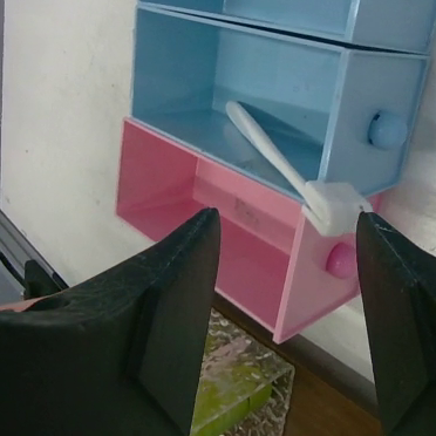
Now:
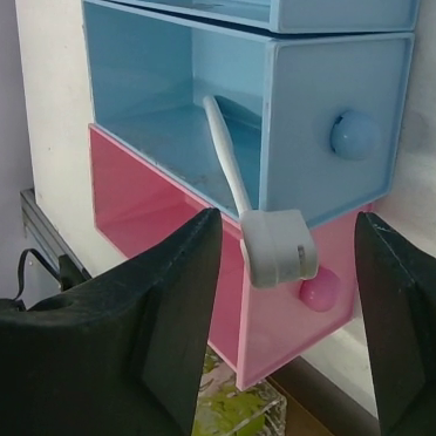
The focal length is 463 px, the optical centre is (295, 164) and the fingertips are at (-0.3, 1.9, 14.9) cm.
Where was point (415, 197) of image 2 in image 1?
[421, 186]
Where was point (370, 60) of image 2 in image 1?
[402, 73]
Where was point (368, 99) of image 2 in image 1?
[398, 103]
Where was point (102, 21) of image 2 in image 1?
[152, 27]
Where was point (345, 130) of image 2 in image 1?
[380, 126]
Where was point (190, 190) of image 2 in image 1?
[240, 172]
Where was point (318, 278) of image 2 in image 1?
[342, 251]
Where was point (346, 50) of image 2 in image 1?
[388, 63]
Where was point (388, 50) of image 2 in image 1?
[412, 68]
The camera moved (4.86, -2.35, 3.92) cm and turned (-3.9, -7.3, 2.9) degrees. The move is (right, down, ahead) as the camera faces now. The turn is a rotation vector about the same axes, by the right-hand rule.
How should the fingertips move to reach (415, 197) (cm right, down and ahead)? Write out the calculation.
In image 1: (421, 186)
Lens distortion: small
With the camera's turn undone = (421, 186) rotated by (3.9, 7.3, -2.9) degrees = (487, 146)
Disparity in x = 487 - 415 = 72 px
Pixels from centre = 487 - 295 = 192 px
Depth = (focal length * move right - pixels from centre * move ahead) / disparity = (463 * 4.86 - 192 * 3.92) / 72 = (2250.18 - 752.64) / 72 = 1497.54 / 72 = 20.8 cm
Right of the camera = (x - centre x) * depth / focal length = (415 - 295) * 20.8 / 463 = 5.4 cm
Down from the camera = (y - centre y) * depth / focal length = (197 - 164) * 20.8 / 463 = 1.5 cm
Offset = (right, down, depth) - fingertips = (5.4, 1.5, 20.8) - (-0.3, 1.9, 14.9) = (5.7, -0.4, 5.9) cm
Is that point where the fingertips would close? no
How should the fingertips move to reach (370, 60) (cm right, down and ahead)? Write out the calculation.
In image 1: (402, 73)
Lens distortion: small
With the camera's turn undone = (402, 73) rotated by (3.9, 7.3, -2.9) degrees = (463, 28)
Disparity in x = 463 - 370 = 93 px
Pixels from centre = 463 - 295 = 168 px
Depth = (focal length * move right - pixels from centre * move ahead) / disparity = (463 * 4.86 - 168 * 3.92) / 93 = (2250.18 - 658.56) / 93 = 1591.62 / 93 = 17.1 cm
Right of the camera = (x - centre x) * depth / focal length = (370 - 295) * 17.1 / 463 = 2.8 cm
Down from the camera = (y - centre y) * depth / focal length = (60 - 164) * 17.1 / 463 = -3.8 cm
Offset = (right, down, depth) - fingertips = (2.8, -3.8, 17.1) - (-0.3, 1.9, 14.9) = (3.1, -5.7, 2.2) cm
Is that point where the fingertips would close? no
